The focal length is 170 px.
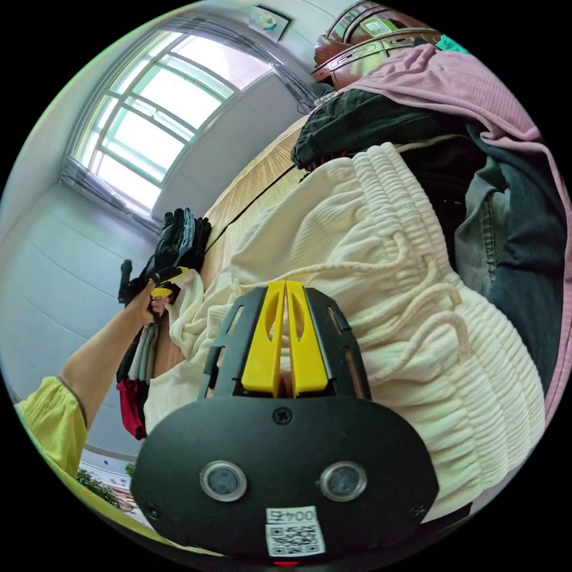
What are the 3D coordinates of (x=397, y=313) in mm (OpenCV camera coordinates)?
(91, 17, 124)

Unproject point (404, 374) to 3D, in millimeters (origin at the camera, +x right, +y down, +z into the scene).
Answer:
(91, 64, 105)

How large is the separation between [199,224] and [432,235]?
1.079 m

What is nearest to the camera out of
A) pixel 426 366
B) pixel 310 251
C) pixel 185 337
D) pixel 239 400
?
pixel 239 400

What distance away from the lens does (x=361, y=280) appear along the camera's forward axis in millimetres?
150

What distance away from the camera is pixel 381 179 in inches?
6.19

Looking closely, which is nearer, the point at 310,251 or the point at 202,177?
the point at 310,251

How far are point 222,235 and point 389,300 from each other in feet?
2.521

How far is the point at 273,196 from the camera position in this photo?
52.6 cm

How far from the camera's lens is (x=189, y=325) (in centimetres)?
36.0

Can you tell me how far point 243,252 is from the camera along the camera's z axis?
0.908 ft

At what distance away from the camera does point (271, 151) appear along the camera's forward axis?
39.03 inches

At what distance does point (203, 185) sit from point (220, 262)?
205.9 centimetres

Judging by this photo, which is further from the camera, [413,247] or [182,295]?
[182,295]

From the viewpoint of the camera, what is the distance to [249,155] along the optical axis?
5.460 ft

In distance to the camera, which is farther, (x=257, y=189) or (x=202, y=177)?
(x=202, y=177)

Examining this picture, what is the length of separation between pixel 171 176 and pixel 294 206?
2628mm

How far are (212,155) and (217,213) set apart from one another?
1337 mm

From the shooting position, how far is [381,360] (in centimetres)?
11.9

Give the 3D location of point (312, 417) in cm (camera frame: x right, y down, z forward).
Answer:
(0.8, 4.0, 4.5)

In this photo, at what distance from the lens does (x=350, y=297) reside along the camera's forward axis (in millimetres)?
155

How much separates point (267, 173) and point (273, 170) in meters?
0.062

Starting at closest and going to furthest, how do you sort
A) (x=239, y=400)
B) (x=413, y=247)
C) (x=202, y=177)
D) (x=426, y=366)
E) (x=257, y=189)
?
(x=239, y=400) → (x=426, y=366) → (x=413, y=247) → (x=257, y=189) → (x=202, y=177)
